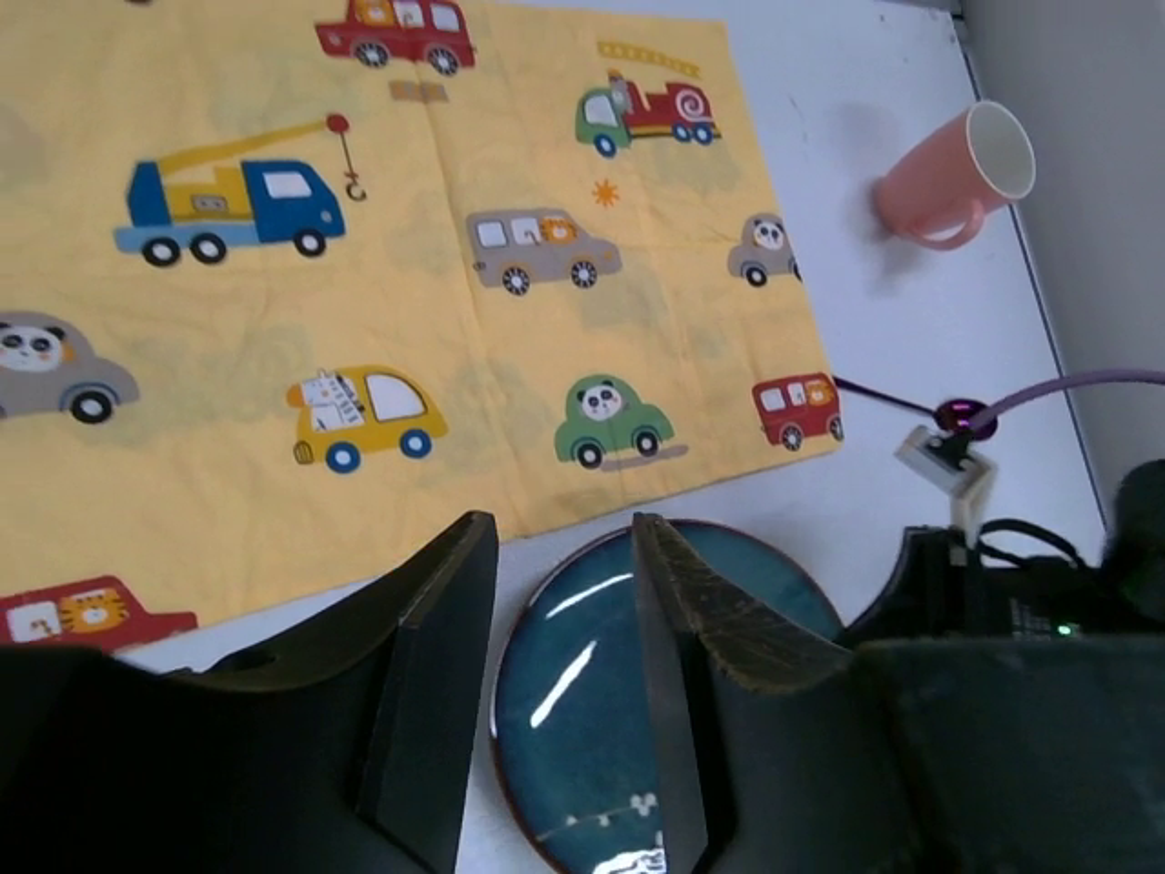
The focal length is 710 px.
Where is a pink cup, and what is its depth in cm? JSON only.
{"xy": [972, 168], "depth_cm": 54.0}
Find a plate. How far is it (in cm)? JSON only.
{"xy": [568, 714], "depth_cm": 41.1}
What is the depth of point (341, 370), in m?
0.407
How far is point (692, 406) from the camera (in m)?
0.507
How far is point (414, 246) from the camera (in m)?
0.438
